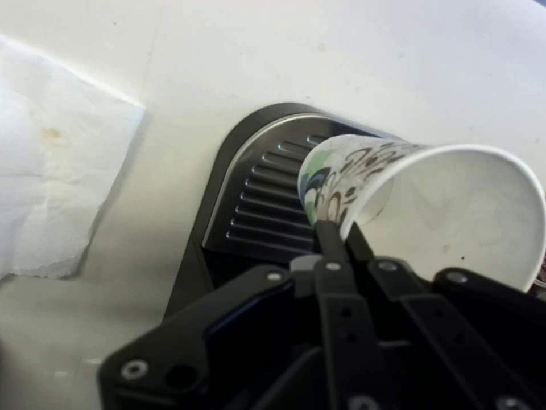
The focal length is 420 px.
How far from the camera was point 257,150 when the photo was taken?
0.284 meters

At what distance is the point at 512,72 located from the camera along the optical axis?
369 mm

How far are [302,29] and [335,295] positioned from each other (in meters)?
0.242

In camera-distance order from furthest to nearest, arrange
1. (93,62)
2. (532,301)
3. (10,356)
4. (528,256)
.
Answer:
(10,356)
(93,62)
(528,256)
(532,301)

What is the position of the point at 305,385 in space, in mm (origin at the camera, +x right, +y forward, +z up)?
(6, 84, -36)

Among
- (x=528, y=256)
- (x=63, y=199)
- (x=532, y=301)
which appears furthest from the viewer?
(x=63, y=199)

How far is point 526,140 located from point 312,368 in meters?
0.409

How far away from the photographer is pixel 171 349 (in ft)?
0.294

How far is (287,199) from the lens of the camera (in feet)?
1.008

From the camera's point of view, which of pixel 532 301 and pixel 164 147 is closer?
pixel 532 301

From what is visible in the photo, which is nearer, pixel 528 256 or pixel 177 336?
pixel 177 336

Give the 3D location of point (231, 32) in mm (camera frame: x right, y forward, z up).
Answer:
(-28, 284, 118)

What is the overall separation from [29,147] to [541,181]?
468 mm

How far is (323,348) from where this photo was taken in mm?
86

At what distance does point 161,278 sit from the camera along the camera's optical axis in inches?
13.73

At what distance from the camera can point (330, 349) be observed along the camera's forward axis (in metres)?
0.084

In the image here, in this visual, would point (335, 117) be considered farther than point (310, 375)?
Yes

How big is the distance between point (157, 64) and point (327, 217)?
0.172 m

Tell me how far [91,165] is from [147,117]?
5.1cm

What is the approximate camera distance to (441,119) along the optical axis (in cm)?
36.8

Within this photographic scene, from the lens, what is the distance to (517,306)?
0.357 feet

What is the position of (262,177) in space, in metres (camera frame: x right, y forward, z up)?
(-0.008, 0.294, 0.019)

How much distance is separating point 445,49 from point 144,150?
249 millimetres
